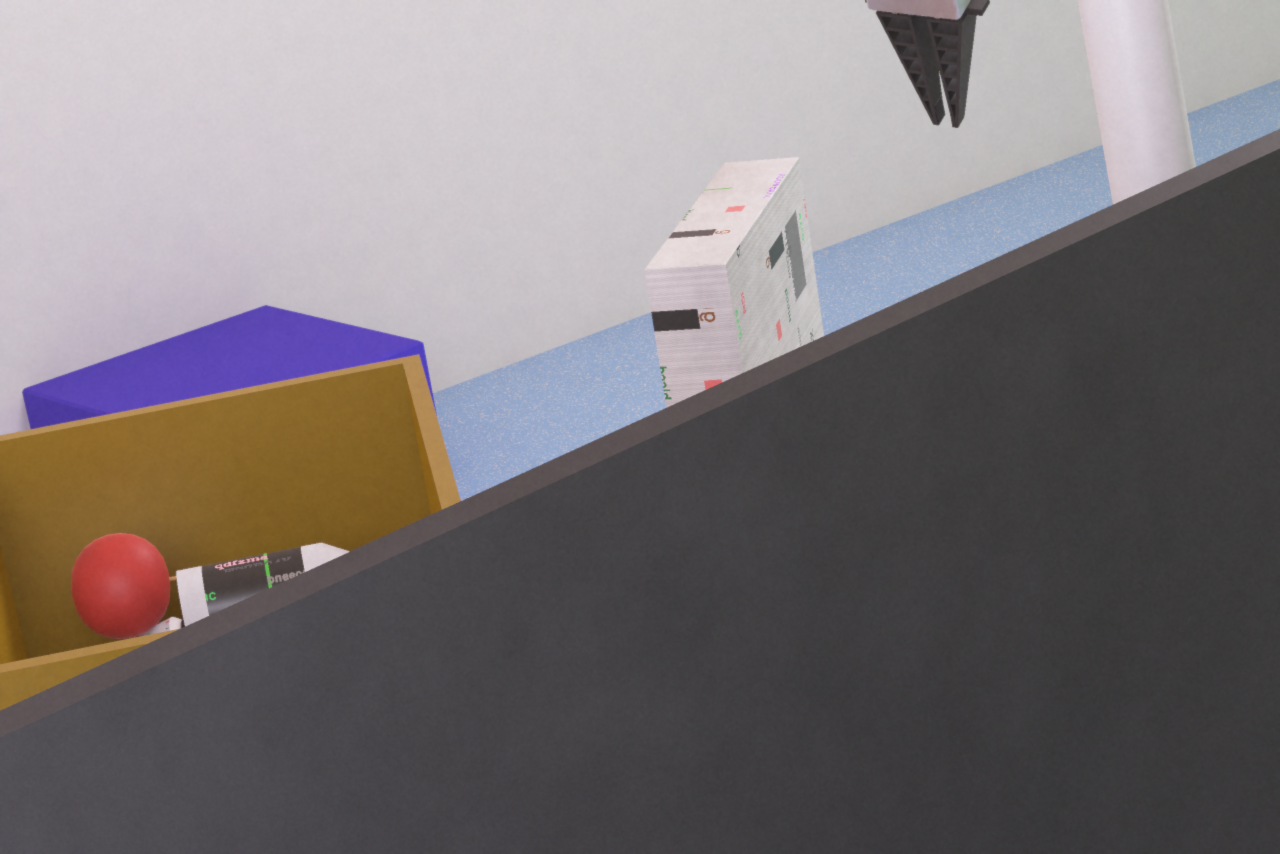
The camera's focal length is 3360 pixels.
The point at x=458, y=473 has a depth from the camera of 4.62 m.
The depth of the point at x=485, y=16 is 4.87 m.
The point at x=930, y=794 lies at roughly 1.47 m from the camera.
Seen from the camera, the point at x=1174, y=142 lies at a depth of 2.12 m.
